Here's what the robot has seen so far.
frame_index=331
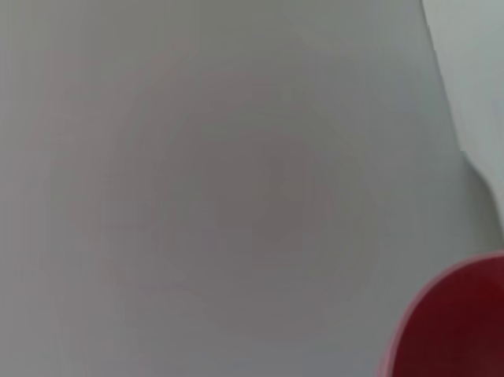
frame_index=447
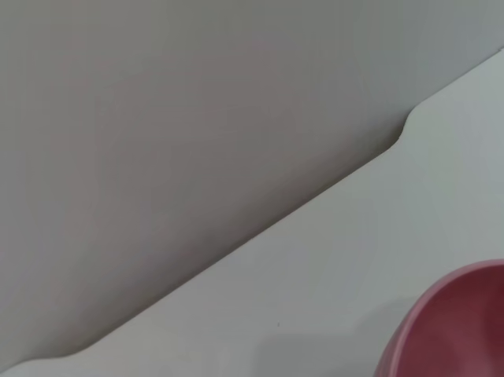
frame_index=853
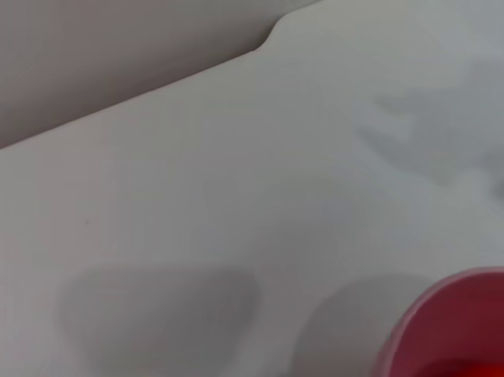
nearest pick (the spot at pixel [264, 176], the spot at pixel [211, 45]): spot at pixel [264, 176]
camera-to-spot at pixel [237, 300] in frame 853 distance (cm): 25.8
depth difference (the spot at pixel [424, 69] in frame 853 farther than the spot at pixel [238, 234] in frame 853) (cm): 10.6
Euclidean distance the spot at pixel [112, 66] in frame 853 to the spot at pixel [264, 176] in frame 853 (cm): 13.4
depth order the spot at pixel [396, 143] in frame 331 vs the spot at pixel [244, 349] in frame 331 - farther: spot at pixel [396, 143] in frame 331
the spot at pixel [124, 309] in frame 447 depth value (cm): 39.6
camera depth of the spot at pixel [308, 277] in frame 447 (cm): 35.5
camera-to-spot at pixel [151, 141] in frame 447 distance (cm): 31.3
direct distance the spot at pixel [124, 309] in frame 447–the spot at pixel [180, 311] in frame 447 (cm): 6.1
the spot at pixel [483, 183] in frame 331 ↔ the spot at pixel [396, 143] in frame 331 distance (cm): 9.2
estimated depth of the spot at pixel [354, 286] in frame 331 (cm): 40.6
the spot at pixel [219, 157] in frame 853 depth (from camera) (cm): 31.5
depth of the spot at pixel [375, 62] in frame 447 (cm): 38.9
